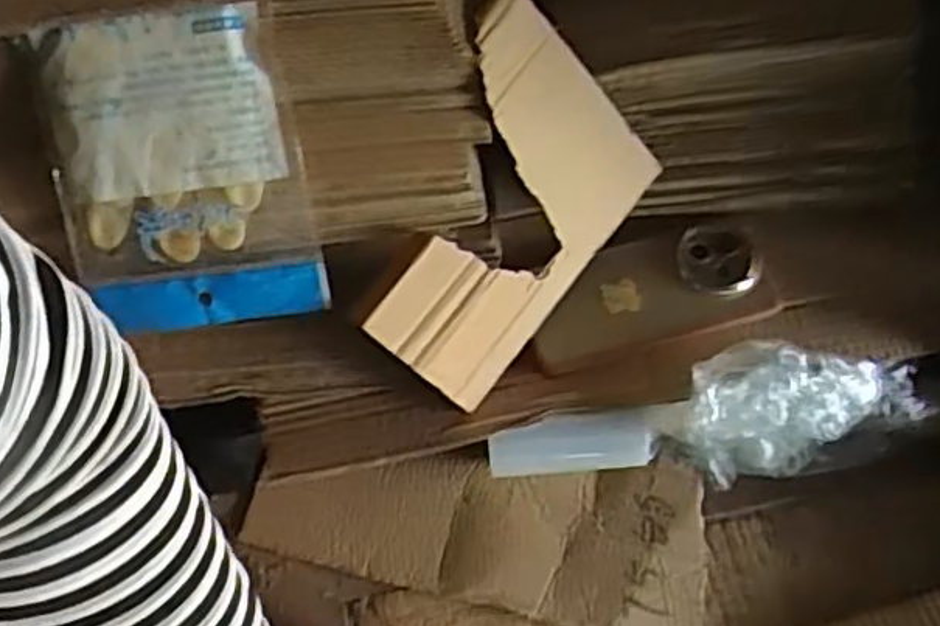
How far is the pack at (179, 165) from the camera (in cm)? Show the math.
Edge pixels: (148, 10), (206, 327)
True size ≈ 17.7 cm
Size in pixels = √((206 - 148)² + (327 - 10)²) = 322 px
Focal length ≈ 900 px
Depth = focal length · true size / size in pixels = 900 · 17.7 / 322 = 49.5 cm
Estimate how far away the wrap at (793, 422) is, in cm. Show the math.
Edge pixels: (687, 457), (907, 364)
True size ≈ 15.3 cm
Size in pixels = √((907 - 687)² + (457 - 364)²) = 239 px
Depth = focal length · true size / size in pixels = 900 · 15.3 / 239 = 57.6 cm
